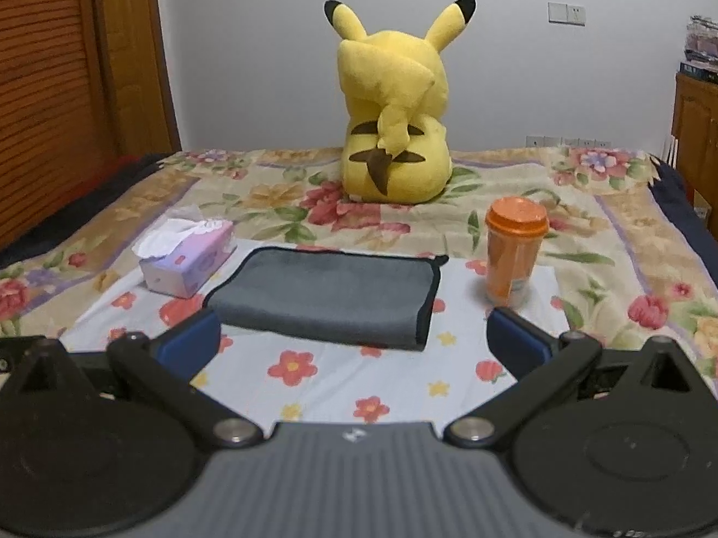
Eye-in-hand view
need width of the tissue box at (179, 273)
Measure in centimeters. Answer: roughly 7.2 centimeters
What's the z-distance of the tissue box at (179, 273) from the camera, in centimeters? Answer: 54.0 centimeters from the camera.
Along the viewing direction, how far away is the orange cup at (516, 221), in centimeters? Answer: Close to 45.0 centimeters.
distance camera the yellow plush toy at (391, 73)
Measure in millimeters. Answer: I'd say 723 millimeters.
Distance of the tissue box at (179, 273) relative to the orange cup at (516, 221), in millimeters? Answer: Roughly 459 millimeters in a straight line.
